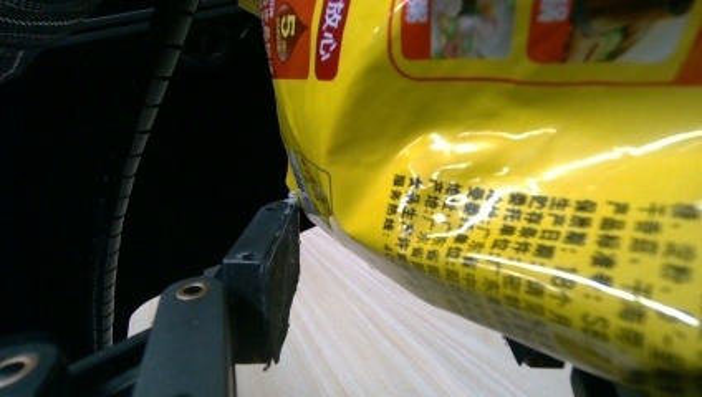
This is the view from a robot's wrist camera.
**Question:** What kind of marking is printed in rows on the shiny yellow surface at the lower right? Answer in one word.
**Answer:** Text

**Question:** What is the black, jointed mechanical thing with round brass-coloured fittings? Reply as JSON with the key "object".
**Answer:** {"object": "gripper"}

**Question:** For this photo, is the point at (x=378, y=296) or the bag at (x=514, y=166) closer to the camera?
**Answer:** the bag at (x=514, y=166)

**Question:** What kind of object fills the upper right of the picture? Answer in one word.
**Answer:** Bag

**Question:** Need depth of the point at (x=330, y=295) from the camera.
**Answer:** 32.4 cm

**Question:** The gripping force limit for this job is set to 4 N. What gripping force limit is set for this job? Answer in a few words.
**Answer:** 4 N

